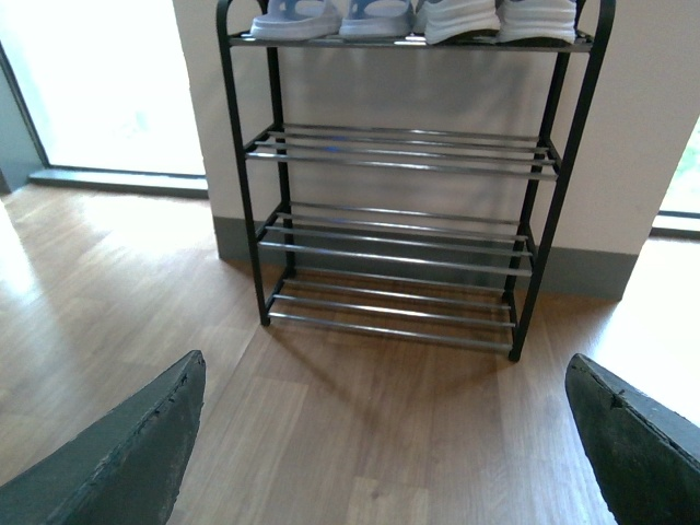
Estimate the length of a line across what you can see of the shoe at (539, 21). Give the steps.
True span ≈ 8.1 cm
Edge pixels: (501, 21), (574, 21)
Apparent span = 574 - 501 = 73 px
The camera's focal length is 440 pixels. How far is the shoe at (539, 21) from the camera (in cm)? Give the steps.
Distance from the camera = focal length · true span / apparent span = 440 · 8.1 / 73 = 48.8 cm
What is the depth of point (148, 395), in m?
0.081
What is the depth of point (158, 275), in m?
1.082
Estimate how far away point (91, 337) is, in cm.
88.5
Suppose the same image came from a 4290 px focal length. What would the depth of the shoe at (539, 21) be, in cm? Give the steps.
Distance from the camera = focal length · true span / apparent span = 4290 · 8.1 / 73 = 476.0 cm
